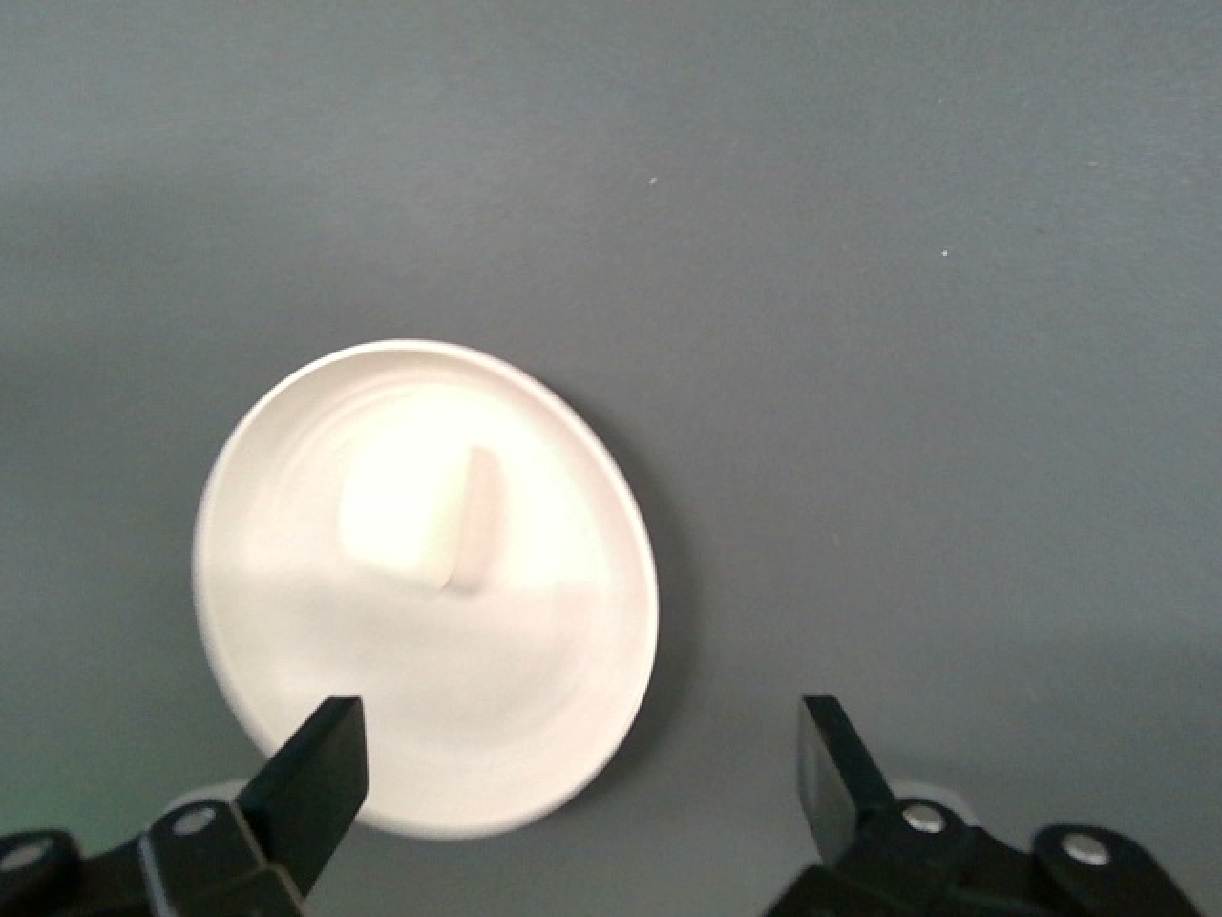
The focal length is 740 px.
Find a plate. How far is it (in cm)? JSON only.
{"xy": [422, 543], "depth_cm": 26.5}
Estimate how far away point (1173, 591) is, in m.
0.256
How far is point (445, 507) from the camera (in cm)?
27.5
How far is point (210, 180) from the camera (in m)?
0.316
